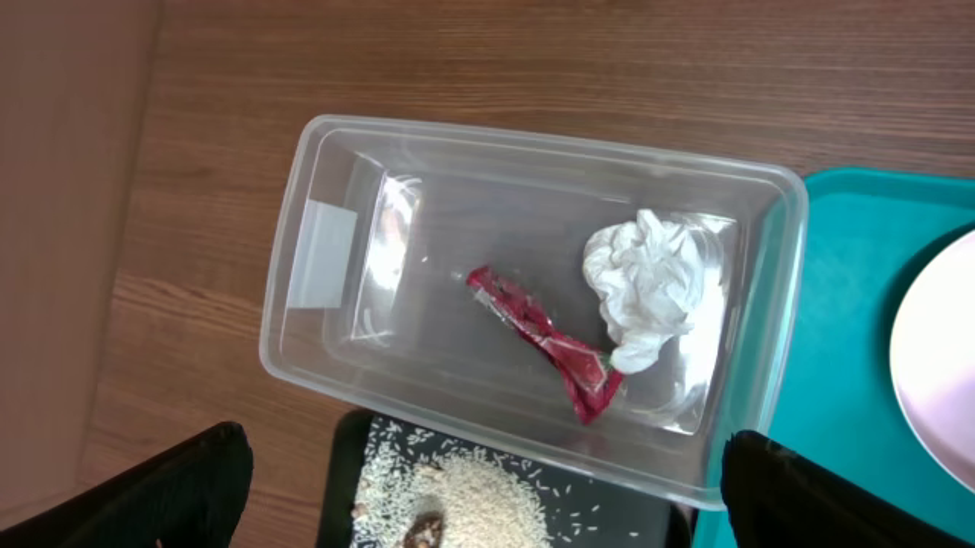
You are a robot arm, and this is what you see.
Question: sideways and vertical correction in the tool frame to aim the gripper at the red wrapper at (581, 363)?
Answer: Move 65 mm right and 138 mm down.

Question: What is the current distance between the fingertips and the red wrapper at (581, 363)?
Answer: It measures 265 mm.

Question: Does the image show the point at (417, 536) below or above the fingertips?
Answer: In the image, the point at (417, 536) is below the fingertips.

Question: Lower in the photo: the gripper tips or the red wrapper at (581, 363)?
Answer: The gripper tips are lower in the photo.

